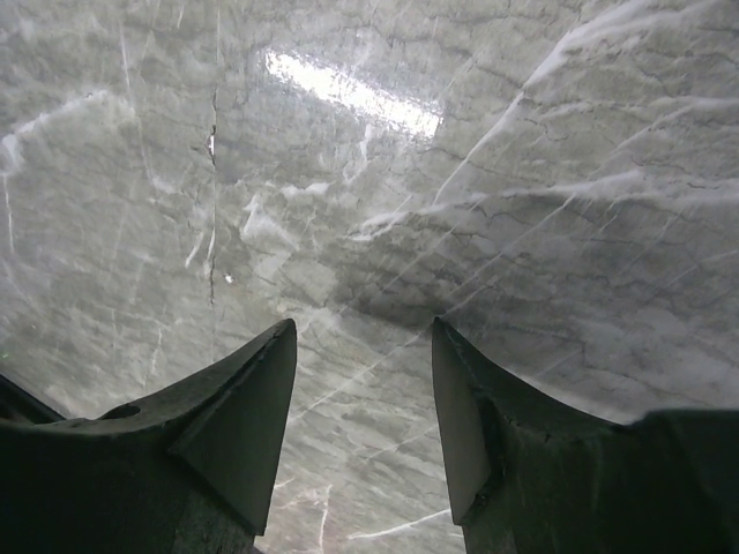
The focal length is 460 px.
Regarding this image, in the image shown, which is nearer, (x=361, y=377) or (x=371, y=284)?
(x=371, y=284)

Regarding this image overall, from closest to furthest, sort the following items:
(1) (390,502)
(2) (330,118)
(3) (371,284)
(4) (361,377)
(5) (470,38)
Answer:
(5) (470,38), (2) (330,118), (3) (371,284), (4) (361,377), (1) (390,502)

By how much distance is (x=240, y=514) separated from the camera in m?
0.091

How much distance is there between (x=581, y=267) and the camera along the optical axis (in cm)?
11.8

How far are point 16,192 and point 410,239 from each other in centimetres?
20.7

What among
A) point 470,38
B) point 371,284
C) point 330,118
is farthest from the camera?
point 371,284

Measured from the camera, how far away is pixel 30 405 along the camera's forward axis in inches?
15.21

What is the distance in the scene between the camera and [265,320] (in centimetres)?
18.7

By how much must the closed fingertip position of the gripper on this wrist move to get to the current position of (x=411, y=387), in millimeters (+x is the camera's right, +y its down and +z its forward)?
(18, 24, 21)

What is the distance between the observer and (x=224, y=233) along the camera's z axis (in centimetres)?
17.0

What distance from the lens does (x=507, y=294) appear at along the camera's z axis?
5.19 inches

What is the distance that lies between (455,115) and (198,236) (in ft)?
0.374

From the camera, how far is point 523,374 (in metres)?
0.144

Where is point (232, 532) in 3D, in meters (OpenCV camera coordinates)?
(-0.028, 0.050, 0.087)

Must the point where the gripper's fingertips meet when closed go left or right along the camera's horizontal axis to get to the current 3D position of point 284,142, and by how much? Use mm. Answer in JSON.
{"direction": "left", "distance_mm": 23}

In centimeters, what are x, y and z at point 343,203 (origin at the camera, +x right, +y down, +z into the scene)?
(-1.1, -2.2, 14.0)

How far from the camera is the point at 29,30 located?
0.523 ft

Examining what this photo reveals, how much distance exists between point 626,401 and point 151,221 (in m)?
0.185

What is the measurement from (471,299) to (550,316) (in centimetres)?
2.3

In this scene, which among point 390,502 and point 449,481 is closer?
point 449,481

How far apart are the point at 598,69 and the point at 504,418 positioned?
0.245ft

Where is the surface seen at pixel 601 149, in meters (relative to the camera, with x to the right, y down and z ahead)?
(0.050, -0.028, 0.102)

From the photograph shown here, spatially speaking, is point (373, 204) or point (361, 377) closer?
point (373, 204)

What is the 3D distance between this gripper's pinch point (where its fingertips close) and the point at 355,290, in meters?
0.015

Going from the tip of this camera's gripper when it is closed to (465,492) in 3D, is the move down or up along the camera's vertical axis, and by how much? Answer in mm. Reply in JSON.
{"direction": "down", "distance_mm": 24}

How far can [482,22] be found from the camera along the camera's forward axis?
99 mm
